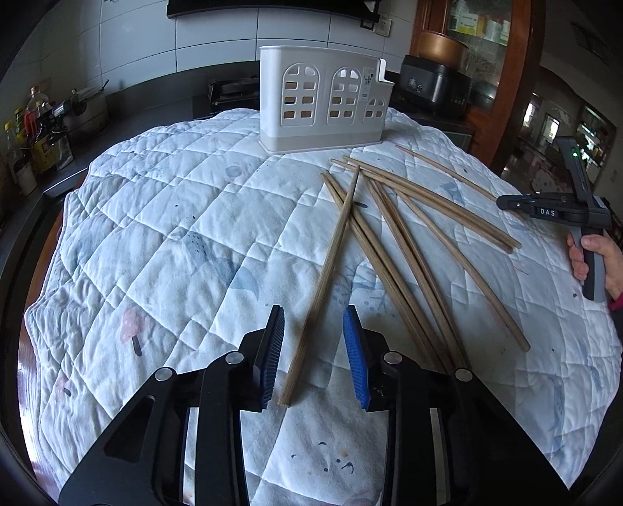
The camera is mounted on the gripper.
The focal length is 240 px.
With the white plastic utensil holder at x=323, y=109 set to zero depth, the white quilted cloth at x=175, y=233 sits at -0.086 meters.
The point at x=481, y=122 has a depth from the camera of 0.791 meters.
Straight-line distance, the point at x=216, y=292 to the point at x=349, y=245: 0.106 meters.
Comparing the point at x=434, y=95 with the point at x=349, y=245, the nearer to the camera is the point at x=349, y=245.
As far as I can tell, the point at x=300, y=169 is 0.265 meters from the camera.
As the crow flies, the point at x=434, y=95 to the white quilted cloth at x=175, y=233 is 1.027 meters.
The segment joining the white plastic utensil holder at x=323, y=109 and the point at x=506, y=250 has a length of 0.281 meters.
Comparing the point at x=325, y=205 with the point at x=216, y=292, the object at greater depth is the point at x=325, y=205.
